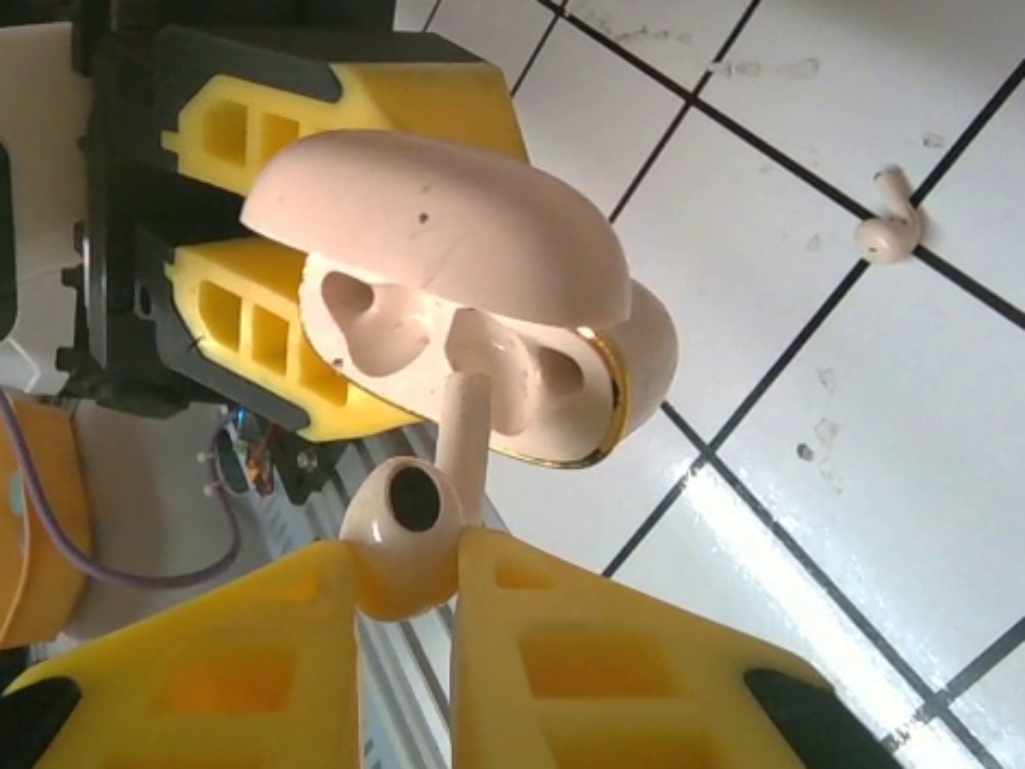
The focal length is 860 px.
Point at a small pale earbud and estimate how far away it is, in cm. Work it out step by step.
Position in the image: (891, 237)
Endpoints: (859, 225), (913, 208)
Size in pixels = √((913 - 859)² + (225 - 208)²) = 57 px
Actual size ≈ 1.7 cm
Distance = focal length × actual size / size in pixels = 860 × 1.7 / 57 = 25.6 cm
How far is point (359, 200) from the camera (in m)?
0.100
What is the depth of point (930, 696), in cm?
24.6
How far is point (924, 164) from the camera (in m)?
0.272
